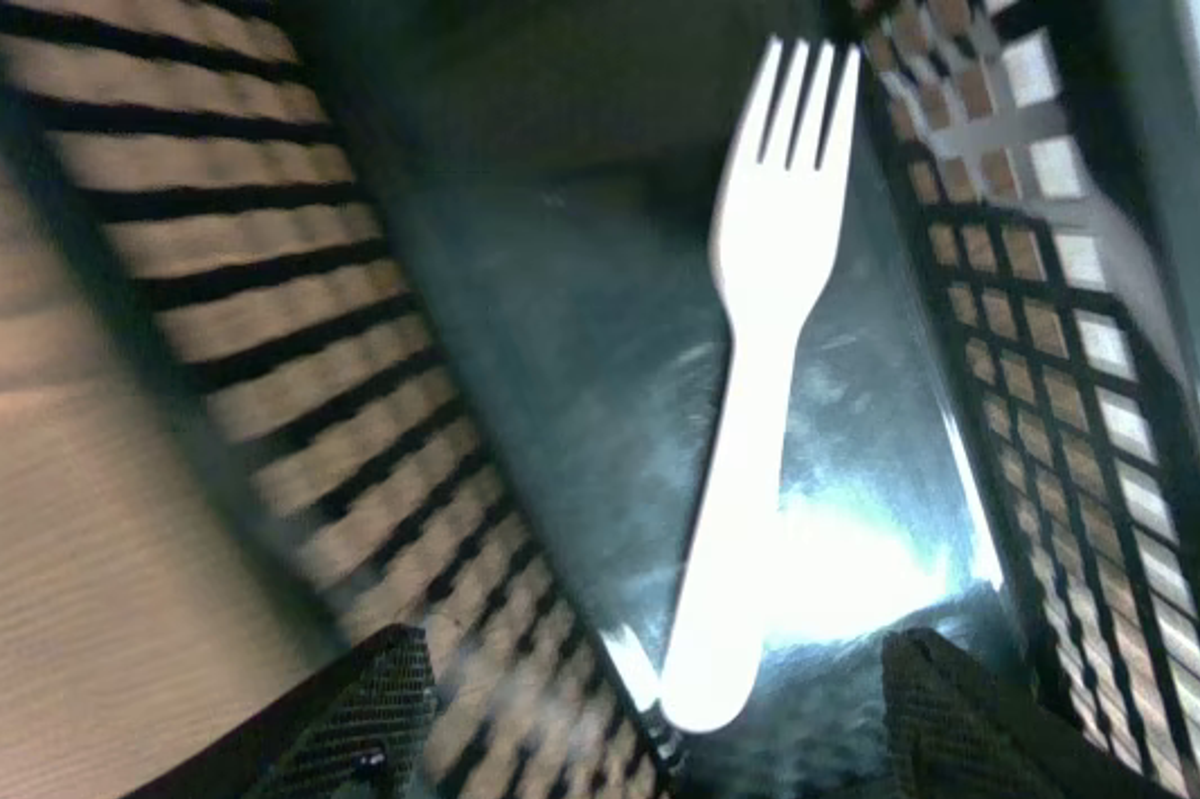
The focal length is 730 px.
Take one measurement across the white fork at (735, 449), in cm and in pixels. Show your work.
Real size ≈ 16.9 cm
Edge pixels: (684, 730), (808, 52)
Size in pixels = √((808 - 684)² + (730 - 52)²) = 689 px
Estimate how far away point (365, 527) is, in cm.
12.0
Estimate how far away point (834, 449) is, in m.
0.176
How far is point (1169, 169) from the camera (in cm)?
8.2
